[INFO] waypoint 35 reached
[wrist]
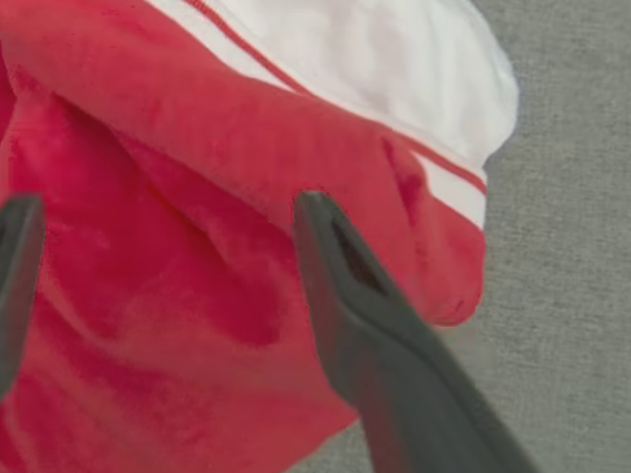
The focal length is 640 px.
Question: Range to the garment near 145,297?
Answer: roughly 0.129 meters

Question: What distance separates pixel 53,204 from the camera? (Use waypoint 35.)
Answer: roughly 0.134 meters

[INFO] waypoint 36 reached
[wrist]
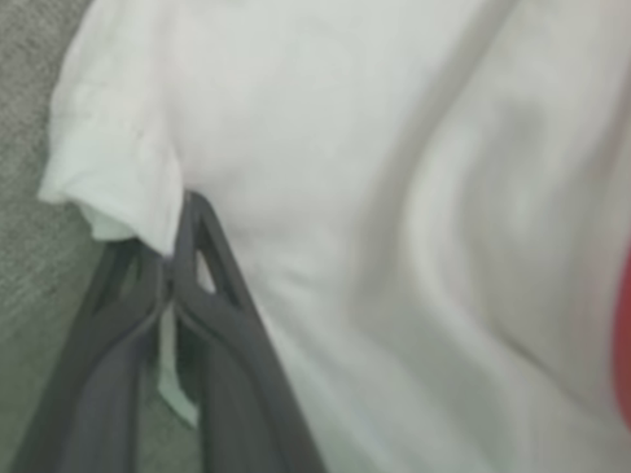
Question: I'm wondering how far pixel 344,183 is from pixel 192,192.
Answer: roughly 0.024 meters

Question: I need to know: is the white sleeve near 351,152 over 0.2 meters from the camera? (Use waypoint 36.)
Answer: no

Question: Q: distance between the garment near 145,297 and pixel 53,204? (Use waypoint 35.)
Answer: roughly 0.031 meters

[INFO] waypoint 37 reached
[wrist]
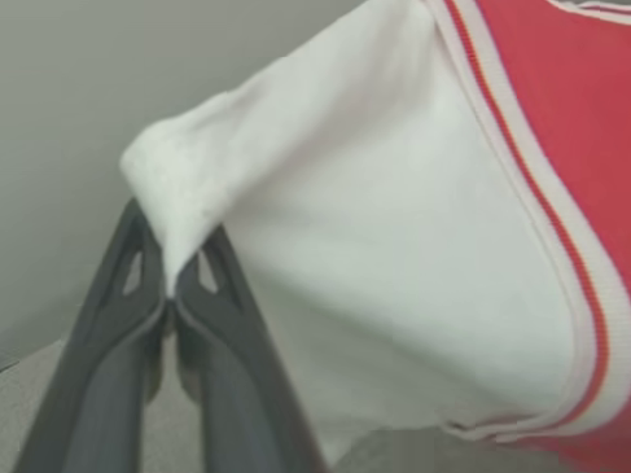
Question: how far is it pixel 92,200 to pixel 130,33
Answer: roughly 0.189 meters

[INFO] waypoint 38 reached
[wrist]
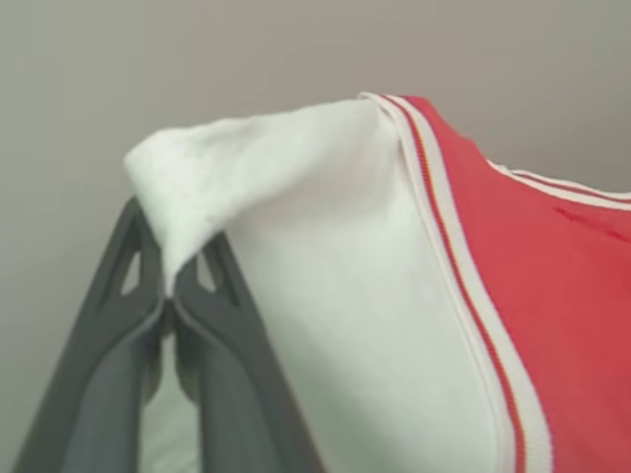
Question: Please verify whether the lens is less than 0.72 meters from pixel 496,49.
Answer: yes

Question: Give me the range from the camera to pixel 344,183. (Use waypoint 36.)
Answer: roughly 0.104 meters

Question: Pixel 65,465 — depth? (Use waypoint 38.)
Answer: roughly 0.059 meters

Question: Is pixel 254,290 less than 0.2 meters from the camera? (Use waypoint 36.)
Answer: yes

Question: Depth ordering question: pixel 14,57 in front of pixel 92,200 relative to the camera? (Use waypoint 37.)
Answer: yes

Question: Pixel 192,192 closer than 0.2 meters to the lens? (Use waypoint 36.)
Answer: yes

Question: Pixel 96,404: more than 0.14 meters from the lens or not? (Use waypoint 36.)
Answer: no

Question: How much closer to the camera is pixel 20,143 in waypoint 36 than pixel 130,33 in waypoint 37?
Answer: 0.414 meters

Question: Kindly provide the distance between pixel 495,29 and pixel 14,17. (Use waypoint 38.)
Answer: roughly 0.291 meters

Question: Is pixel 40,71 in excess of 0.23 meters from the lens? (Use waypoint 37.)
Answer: yes

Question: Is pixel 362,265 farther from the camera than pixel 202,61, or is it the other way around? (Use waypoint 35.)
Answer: pixel 202,61

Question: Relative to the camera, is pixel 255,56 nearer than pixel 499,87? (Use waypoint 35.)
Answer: yes

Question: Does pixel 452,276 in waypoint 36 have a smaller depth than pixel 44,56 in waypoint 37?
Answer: yes

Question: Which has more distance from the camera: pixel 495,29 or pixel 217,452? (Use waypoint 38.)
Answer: pixel 495,29

